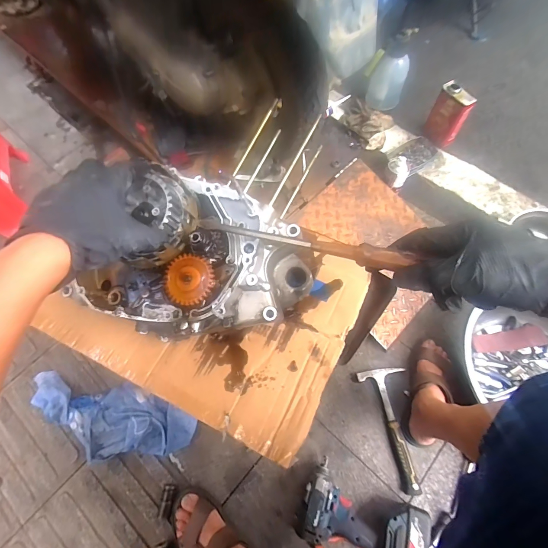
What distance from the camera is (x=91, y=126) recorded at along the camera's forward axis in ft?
4.057

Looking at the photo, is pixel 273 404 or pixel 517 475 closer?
pixel 517 475

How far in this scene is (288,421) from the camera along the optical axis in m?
0.463

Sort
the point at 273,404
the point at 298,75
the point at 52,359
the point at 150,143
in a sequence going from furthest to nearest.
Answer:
the point at 150,143
the point at 52,359
the point at 298,75
the point at 273,404

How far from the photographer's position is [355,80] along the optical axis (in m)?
1.209

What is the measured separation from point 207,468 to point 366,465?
36.6cm

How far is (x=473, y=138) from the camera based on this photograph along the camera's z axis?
50.65 inches

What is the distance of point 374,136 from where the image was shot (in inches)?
47.01

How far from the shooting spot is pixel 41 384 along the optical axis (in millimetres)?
793

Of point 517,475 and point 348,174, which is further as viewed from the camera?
point 348,174

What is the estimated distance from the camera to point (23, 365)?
2.661 feet

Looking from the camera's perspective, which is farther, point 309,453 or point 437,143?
point 437,143

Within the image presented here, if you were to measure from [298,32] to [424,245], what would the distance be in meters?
0.561

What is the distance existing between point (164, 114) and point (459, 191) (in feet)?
3.351

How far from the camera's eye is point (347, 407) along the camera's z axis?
2.605 ft

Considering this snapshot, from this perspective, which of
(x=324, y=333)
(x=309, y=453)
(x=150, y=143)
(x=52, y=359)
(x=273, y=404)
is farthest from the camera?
(x=150, y=143)

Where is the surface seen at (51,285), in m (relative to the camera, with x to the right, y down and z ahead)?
(-0.182, 0.009, 0.263)

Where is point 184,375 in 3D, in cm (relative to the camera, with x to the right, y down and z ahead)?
(-13.7, 15.6, 49.5)

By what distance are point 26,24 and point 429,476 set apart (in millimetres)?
1905

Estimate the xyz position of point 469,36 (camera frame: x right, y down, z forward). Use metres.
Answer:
(0.893, -1.085, 1.474)

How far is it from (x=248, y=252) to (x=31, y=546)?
2.678ft

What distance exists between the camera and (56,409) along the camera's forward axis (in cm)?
75.7

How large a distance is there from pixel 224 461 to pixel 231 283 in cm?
55.5
